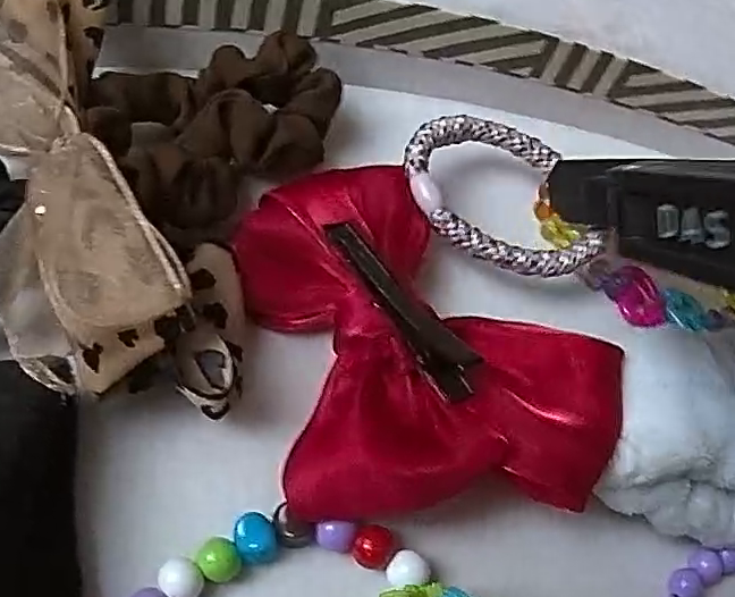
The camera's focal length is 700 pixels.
Looking at the leopard bow seen at (x=73, y=227) and the brown scrunchie seen at (x=233, y=126), the camera sits closer to the leopard bow.
Between the striped-rim tray seen at (x=233, y=16) and the red bow clip seen at (x=414, y=366), the greater distance from the camera belongs to the striped-rim tray.
The camera depth at the pale blue fluffy roll seen at (x=720, y=421) is 14.9 cm.
Looking through the camera, point (x=331, y=423) is about 14.5 cm away.
The camera sees point (x=306, y=472) at a depth of 14.0 cm.
Point (x=549, y=314) has a depth from the camera of 19.6 cm.
